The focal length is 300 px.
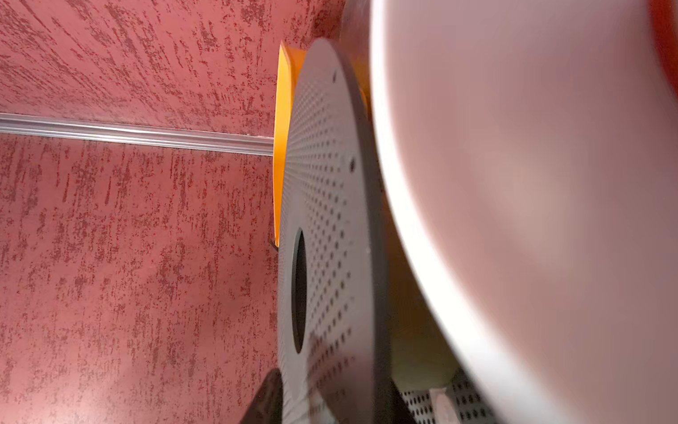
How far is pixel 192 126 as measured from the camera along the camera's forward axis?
0.713 m

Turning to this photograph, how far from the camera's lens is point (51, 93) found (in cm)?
54.8

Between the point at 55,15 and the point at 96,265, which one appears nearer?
the point at 55,15

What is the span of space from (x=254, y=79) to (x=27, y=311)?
2.221 feet

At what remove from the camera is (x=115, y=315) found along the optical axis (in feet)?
2.144

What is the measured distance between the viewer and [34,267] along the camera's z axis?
62.5 centimetres

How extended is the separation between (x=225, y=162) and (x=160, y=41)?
365mm

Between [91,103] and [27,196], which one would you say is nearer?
[91,103]

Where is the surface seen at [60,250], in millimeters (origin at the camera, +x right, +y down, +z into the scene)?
(-629, 82, 643)

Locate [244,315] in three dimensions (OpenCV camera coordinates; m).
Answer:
(-0.234, 0.238, 0.728)

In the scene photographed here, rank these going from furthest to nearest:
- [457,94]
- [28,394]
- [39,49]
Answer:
[28,394]
[39,49]
[457,94]

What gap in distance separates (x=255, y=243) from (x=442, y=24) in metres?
0.753

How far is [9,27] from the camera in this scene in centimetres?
38.6

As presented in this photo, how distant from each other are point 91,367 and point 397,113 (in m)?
0.868

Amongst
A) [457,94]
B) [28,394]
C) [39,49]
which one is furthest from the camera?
[28,394]

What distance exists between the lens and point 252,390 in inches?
27.89

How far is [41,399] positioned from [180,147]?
1.923ft

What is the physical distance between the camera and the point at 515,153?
45mm

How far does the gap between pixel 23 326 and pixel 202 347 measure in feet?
1.210

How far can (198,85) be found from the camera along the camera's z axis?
0.535 meters

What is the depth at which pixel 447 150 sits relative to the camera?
0.141 ft

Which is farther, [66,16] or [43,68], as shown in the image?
[43,68]

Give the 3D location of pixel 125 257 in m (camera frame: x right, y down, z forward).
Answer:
(-0.500, 0.099, 0.676)
